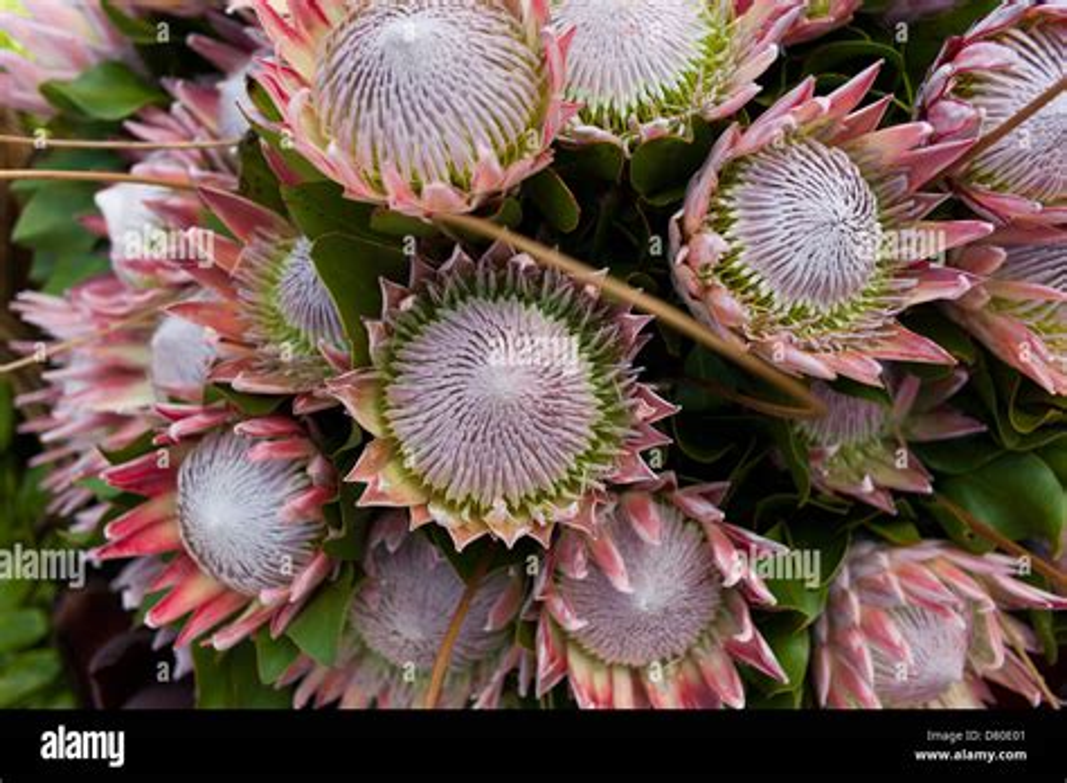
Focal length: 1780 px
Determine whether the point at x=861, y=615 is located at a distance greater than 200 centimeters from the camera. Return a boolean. false
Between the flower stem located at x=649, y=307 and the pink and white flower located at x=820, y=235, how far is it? 10.1 centimeters
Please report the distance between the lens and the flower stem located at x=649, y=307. 83.2 centimeters
